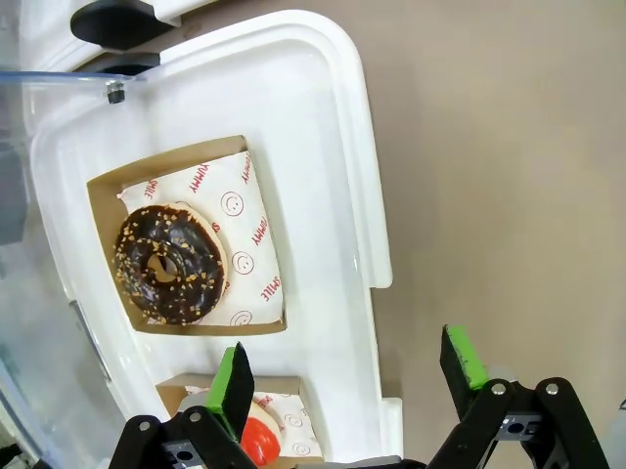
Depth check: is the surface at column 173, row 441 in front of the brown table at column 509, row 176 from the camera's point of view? yep
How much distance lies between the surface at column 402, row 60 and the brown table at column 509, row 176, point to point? 10.2 cm
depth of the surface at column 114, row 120 24.4 cm
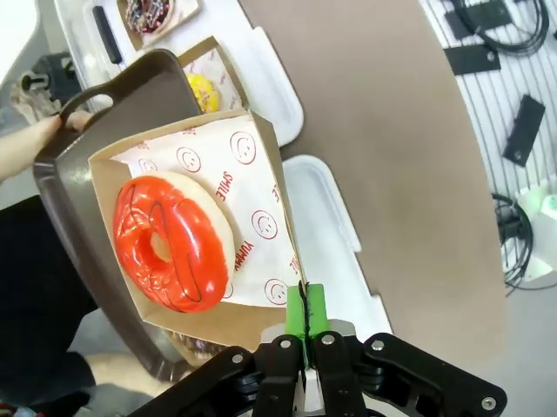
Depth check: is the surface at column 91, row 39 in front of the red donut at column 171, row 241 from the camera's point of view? nope
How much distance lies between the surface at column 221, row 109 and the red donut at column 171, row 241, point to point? 37.4 cm
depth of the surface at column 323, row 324 11.4 cm
